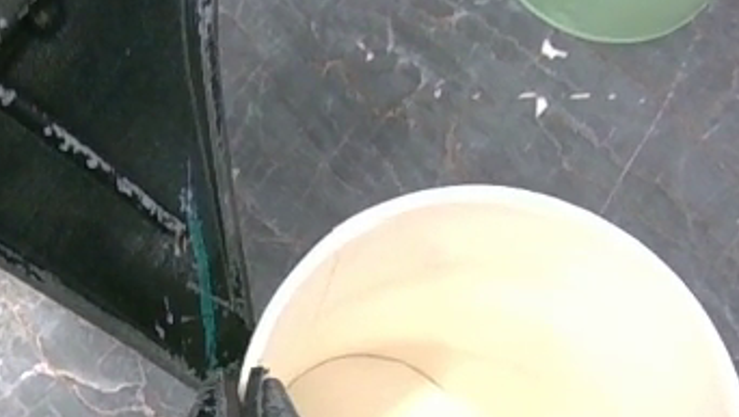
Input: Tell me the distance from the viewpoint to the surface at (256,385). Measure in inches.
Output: The camera is 5.3 inches from the surface at (256,385).
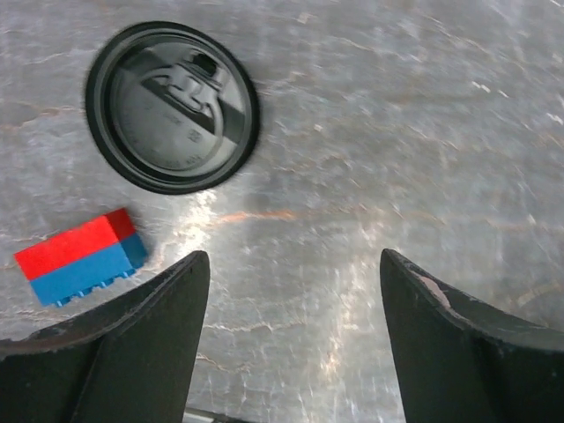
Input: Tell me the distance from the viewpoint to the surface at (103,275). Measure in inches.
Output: The camera is 9.7 inches from the surface at (103,275).
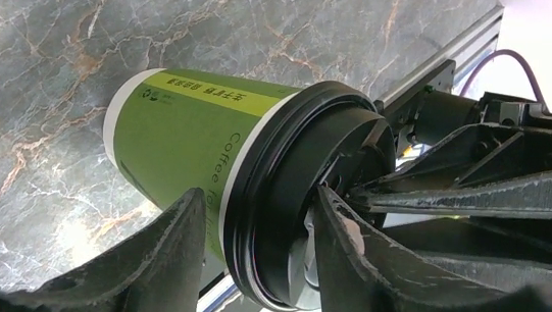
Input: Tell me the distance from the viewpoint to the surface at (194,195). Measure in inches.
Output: The camera is 5.2 inches from the surface at (194,195).
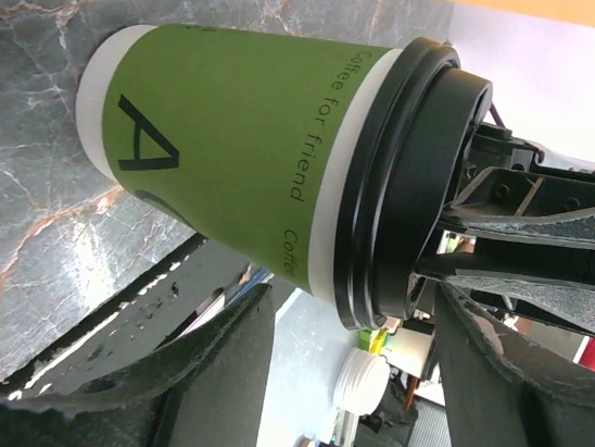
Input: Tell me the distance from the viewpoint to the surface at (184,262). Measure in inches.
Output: The camera is 9.8 inches from the surface at (184,262).
